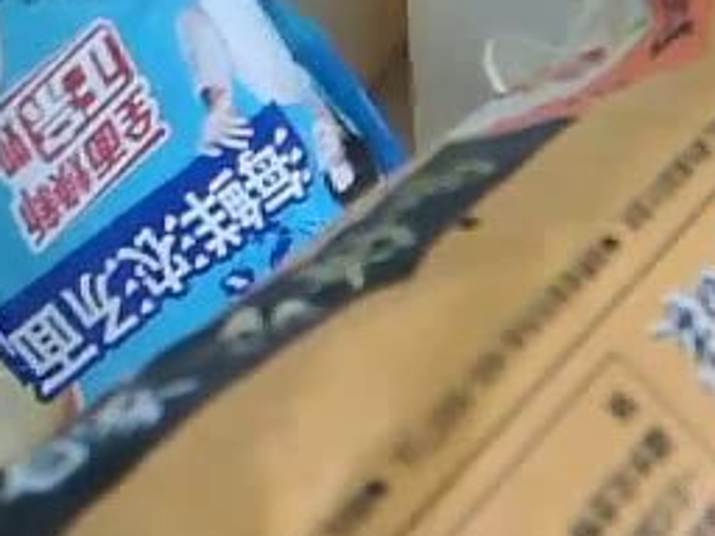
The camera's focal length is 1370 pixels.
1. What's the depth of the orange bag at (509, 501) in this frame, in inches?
Its depth is about 3.0 in.
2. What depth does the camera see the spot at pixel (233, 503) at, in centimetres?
About 6.9 cm from the camera.
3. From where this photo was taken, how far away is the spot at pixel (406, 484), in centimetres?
Estimated at 7.3 cm.
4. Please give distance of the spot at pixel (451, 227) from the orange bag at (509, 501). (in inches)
The distance is about 0.8 in.
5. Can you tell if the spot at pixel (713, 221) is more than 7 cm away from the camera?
yes
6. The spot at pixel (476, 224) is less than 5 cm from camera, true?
no
